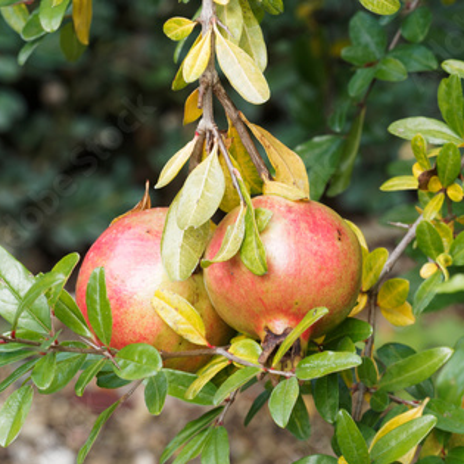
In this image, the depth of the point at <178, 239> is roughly fifty-four centimetres.
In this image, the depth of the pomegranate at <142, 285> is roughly fifty-six centimetres.
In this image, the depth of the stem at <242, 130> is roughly fifty-seven centimetres.
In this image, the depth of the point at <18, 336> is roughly fifty-five centimetres.
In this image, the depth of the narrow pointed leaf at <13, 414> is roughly fifty-four centimetres.
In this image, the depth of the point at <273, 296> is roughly fifty-four centimetres.
